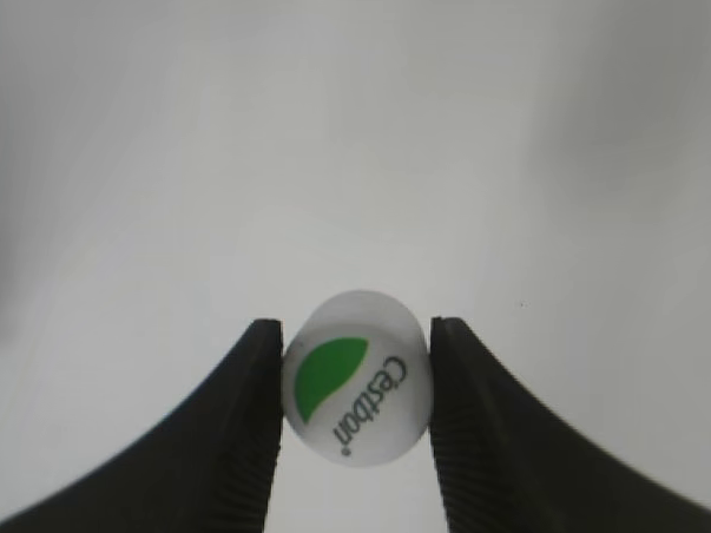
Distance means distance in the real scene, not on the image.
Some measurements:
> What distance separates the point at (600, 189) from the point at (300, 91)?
4.9 inches
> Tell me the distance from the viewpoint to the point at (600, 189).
8.7 inches
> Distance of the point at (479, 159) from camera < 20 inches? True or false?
True
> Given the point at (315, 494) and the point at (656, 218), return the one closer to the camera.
The point at (656, 218)
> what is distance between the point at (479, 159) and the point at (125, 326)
6.6 inches
